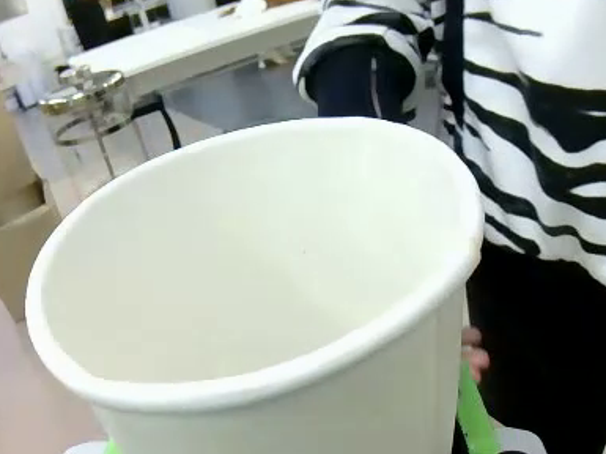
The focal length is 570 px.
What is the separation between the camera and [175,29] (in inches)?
70.78

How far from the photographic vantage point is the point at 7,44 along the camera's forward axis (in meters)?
5.37

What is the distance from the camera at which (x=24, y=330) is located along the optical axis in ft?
1.58

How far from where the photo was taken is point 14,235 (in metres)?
0.46

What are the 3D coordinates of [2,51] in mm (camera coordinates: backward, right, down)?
(-5355, -3185, -1904)

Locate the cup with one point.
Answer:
[268,325]

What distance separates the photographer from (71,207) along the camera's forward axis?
690 mm

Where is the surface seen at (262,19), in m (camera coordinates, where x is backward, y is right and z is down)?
(-1.610, -0.115, -0.608)

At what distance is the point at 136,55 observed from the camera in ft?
5.12

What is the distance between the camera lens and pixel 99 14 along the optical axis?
12.751ft

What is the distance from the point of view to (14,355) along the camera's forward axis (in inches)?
17.62
